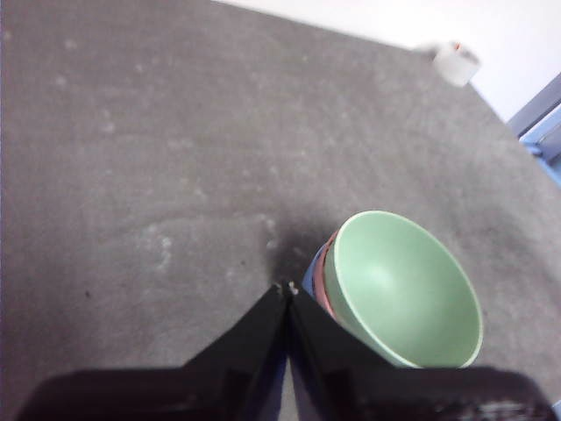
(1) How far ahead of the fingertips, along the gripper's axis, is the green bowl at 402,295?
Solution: ~9.7 inches
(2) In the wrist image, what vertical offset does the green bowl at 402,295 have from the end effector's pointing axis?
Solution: 6.2 inches down
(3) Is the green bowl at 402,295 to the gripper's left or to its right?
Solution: Right
